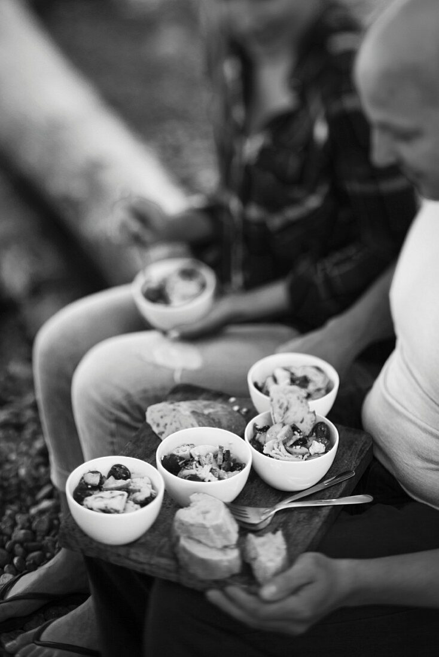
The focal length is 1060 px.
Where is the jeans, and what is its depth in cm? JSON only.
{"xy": [126, 374], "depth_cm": 170.5}
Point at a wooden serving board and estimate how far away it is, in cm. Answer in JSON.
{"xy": [252, 495], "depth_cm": 133.7}
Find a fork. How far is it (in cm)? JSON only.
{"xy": [299, 505], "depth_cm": 131.2}
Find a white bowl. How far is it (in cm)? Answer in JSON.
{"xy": [116, 520], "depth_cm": 123.1}
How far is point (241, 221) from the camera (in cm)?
200.3
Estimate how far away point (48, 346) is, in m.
1.88
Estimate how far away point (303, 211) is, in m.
1.88
